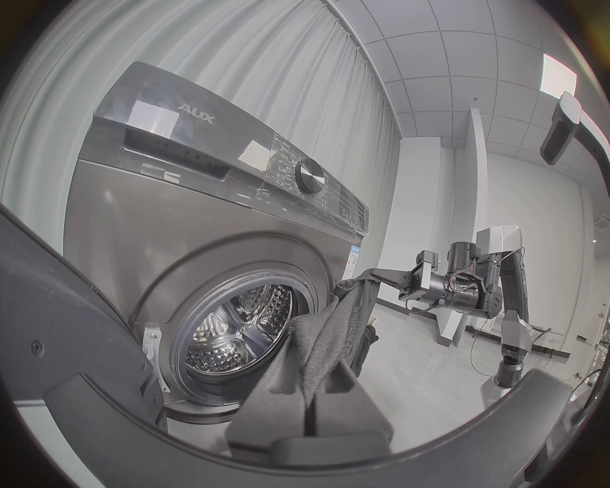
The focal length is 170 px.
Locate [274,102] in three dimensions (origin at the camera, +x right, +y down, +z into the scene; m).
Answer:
(-0.163, -0.760, 0.711)

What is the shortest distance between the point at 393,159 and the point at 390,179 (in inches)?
14.65

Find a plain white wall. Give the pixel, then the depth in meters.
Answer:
(417, 210), 2.229 meters

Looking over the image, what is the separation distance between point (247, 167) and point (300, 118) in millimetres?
955

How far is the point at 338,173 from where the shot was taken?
1240mm

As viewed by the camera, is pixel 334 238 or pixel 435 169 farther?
pixel 435 169

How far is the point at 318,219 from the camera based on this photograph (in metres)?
0.309

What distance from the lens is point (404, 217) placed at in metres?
2.332

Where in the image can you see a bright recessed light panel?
[558,75]

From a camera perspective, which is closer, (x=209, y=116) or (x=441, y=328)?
(x=209, y=116)

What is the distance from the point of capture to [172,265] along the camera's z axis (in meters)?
0.155

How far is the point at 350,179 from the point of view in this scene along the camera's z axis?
1396 mm

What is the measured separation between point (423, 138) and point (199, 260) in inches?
138.93

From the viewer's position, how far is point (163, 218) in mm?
138

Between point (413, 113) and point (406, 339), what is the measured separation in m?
3.043

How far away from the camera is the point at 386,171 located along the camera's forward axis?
205.1cm

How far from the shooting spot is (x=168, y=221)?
0.467 ft

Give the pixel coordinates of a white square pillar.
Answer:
(475, 190)

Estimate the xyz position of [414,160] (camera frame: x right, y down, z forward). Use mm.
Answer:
(1846, -1413, 2290)

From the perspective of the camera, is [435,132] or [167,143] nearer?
[167,143]
